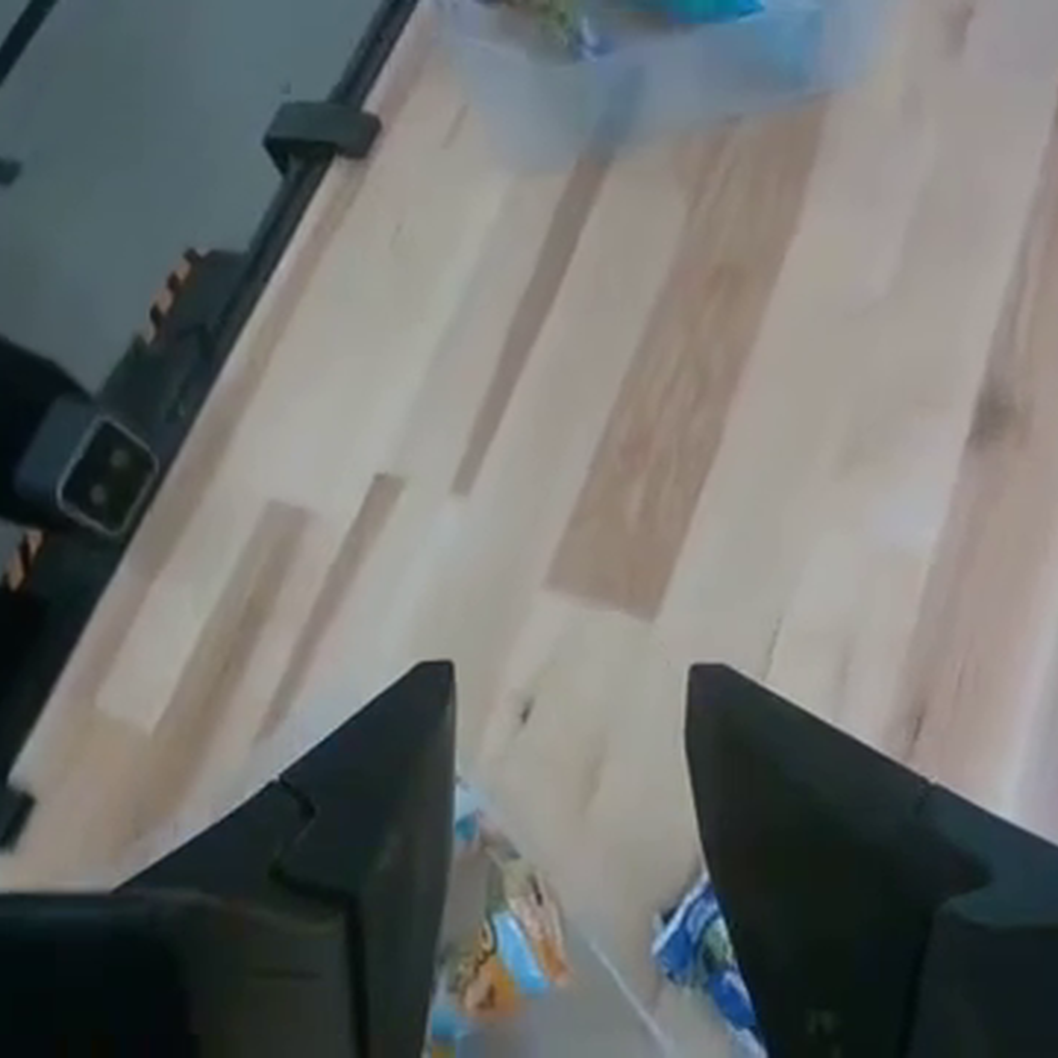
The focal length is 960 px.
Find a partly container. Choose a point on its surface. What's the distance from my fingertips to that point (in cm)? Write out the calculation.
Where the fingertips would meet: pixel (575, 698), depth ≈ 10.9 cm
Partly container: pixel (671, 77), depth ≈ 42.0 cm
Forward = object depth - fingertip depth = 42.0 - 10.9 = 31.1 cm
Right of the fingertips ≈ 7.3 cm
Down from the fingertips ≈ -22.1 cm
Total distance = √(forward² + right² + down²) = √(31.1² + 7.3² + (-22.1)²) = 38.8 cm
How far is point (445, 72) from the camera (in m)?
0.495
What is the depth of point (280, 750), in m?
0.378
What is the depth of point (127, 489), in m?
0.417
